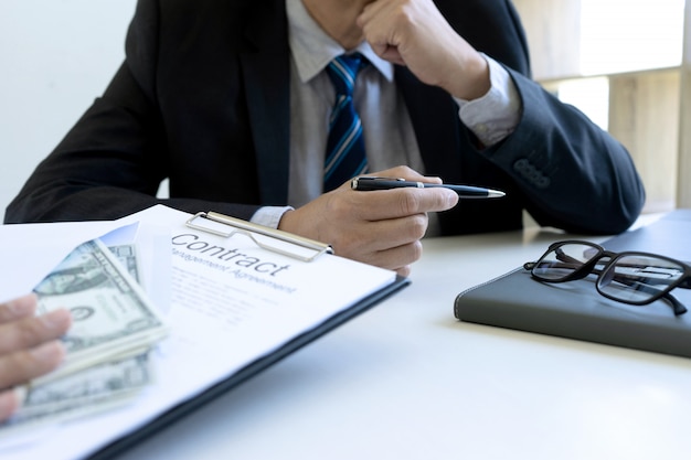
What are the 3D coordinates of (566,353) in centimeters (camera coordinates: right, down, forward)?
(17, 9, 46)

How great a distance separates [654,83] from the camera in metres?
2.02

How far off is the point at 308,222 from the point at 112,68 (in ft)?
4.78

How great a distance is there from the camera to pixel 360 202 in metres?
0.61

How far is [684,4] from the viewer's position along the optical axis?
173 cm

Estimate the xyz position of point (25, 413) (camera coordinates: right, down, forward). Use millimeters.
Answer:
(-155, 89, 296)

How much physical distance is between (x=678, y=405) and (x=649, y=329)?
0.29 feet

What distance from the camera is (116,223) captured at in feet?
1.71

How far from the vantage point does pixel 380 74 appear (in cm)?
116

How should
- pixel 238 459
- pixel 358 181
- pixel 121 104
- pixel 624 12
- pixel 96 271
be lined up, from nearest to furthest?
pixel 238 459 < pixel 96 271 < pixel 358 181 < pixel 121 104 < pixel 624 12

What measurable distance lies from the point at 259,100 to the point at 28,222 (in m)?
0.41

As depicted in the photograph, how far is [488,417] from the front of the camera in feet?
1.20

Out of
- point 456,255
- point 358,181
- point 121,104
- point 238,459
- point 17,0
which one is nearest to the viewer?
point 238,459

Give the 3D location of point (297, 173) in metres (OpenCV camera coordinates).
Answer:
(-0.09, -0.10, 1.14)

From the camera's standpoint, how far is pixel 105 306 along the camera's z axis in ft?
1.21

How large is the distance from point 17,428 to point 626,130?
6.90 feet

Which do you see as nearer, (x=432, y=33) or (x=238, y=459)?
(x=238, y=459)

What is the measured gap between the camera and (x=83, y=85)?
180 cm

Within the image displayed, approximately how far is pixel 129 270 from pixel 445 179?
0.74 m

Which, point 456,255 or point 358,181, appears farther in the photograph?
point 456,255

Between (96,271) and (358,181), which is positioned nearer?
(96,271)

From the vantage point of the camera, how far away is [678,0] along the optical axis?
190 cm

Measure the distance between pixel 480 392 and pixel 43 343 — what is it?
265mm
